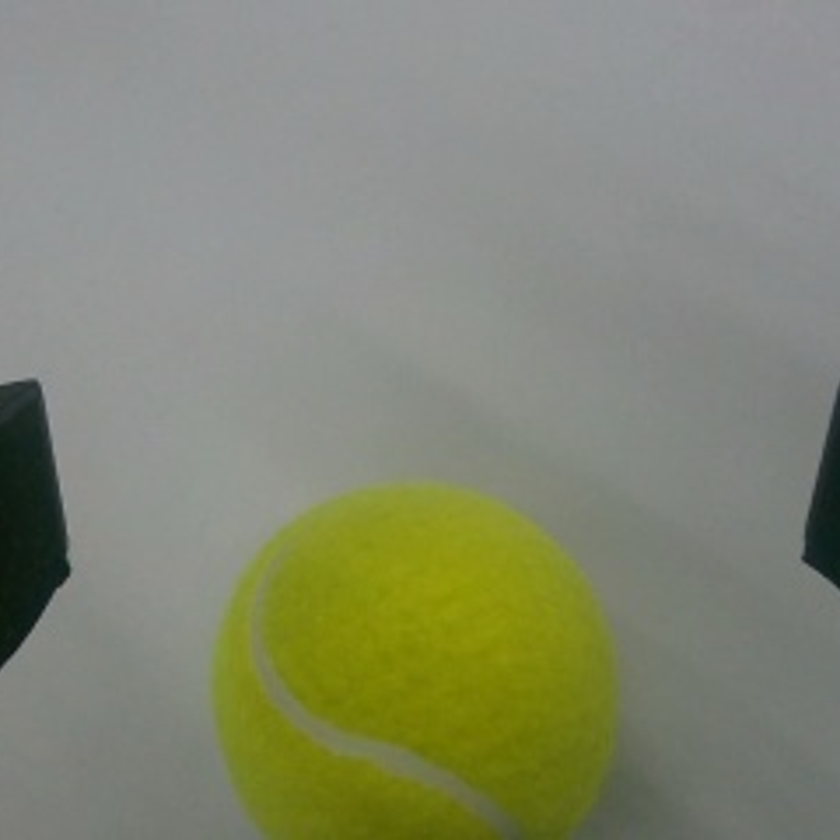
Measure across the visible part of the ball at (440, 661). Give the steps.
Actual size: about 6.1 cm
Edge pixels: (215, 661), (614, 661)
Size in pixels = 614 - 215 = 399 px
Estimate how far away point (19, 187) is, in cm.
24.8
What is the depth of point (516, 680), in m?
0.10
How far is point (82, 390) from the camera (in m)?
0.21
